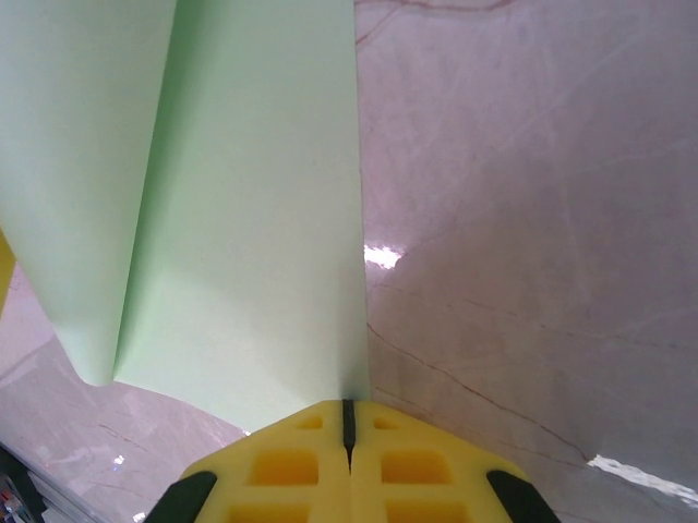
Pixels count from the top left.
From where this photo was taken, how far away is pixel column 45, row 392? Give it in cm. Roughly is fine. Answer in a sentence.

Pixel column 45, row 392 sits 20 cm from the camera.

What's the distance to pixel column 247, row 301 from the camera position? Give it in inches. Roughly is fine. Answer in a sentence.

The range from the camera to pixel column 247, row 301 is 4 in.

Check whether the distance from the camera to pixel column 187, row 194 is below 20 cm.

Yes.

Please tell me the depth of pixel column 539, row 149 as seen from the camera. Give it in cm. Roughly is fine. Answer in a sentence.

The camera is separated from pixel column 539, row 149 by 5 cm.

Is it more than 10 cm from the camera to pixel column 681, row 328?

No.

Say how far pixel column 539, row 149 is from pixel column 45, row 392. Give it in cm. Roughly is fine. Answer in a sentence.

Measured point to point, pixel column 539, row 149 and pixel column 45, row 392 are 24 cm apart.

